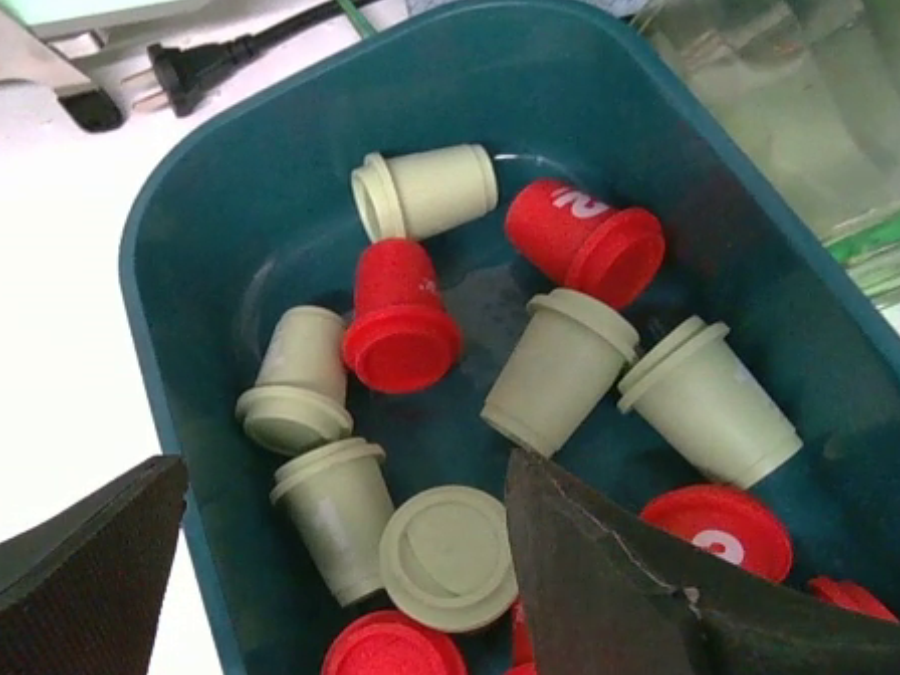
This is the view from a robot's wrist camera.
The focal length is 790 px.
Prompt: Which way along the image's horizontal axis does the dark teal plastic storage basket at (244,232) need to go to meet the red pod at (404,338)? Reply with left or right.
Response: right

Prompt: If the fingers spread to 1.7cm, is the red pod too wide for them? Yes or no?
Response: yes

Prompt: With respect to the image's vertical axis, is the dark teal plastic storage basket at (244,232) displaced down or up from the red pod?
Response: up

